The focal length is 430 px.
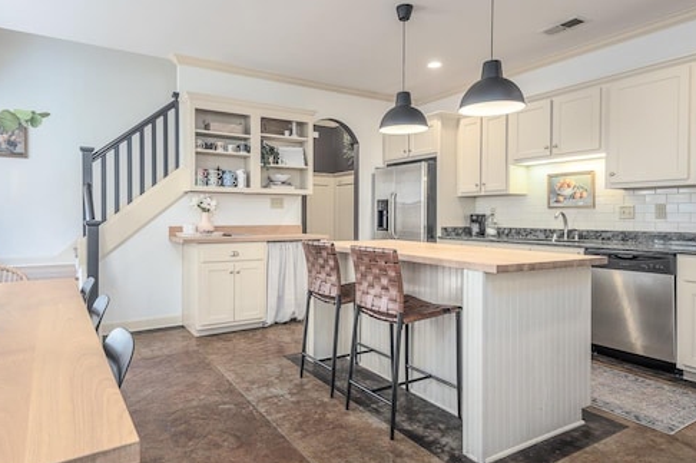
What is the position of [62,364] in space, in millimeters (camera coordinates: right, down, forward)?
(-722, 336, 1044)

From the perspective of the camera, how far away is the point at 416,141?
5384mm

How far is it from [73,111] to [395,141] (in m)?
3.87

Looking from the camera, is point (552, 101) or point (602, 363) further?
point (552, 101)

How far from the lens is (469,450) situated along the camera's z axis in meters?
2.09

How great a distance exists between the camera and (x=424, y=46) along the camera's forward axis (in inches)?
163

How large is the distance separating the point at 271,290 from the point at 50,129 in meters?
3.06

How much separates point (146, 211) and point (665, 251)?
14.4ft

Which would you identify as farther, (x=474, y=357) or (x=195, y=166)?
(x=195, y=166)

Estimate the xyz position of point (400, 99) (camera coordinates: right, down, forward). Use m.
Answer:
(0.40, -1.04, 3.43)

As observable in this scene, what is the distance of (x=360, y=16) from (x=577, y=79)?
228cm

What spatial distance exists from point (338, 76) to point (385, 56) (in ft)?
2.59

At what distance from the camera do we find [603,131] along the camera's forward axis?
389 cm

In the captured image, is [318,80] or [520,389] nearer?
[520,389]

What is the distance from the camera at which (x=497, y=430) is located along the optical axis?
2.09 m

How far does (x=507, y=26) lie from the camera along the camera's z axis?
147 inches

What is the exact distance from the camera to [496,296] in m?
2.04

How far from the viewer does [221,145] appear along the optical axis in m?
4.64

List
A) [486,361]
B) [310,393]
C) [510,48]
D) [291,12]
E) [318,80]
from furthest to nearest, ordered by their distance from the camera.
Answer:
[318,80], [510,48], [291,12], [310,393], [486,361]

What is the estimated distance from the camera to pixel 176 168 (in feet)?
15.9

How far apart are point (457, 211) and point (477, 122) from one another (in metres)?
1.03

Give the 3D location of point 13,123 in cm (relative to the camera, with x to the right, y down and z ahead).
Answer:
(-113, -36, 140)

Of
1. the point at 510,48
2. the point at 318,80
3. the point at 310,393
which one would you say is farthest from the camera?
the point at 318,80
